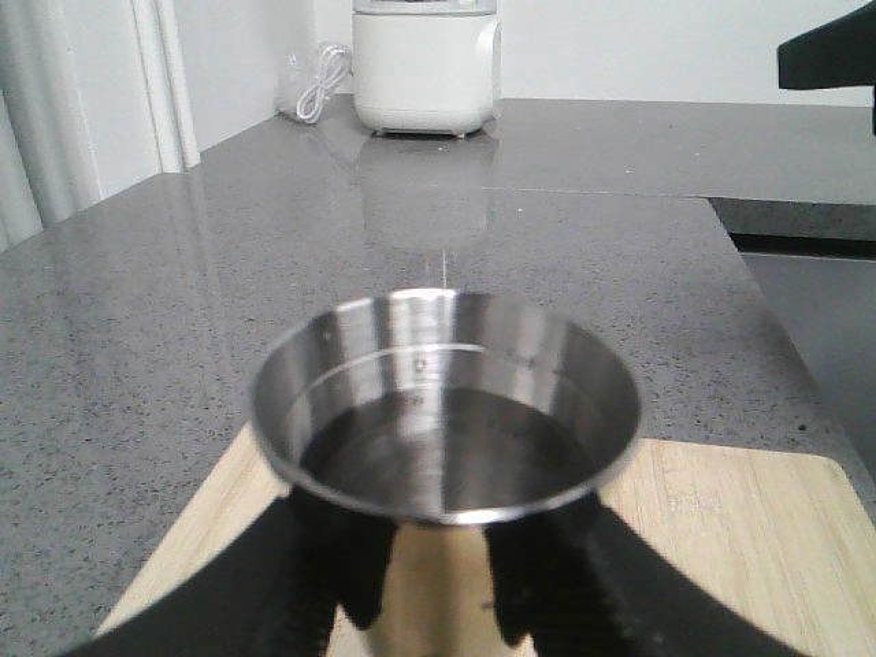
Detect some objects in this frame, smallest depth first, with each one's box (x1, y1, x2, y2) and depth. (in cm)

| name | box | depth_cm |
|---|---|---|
| wooden cutting board | [99, 426, 876, 657] | 26.5 |
| white kitchen appliance | [353, 0, 501, 137] | 91.3 |
| white power cord | [296, 44, 352, 125] | 110.9 |

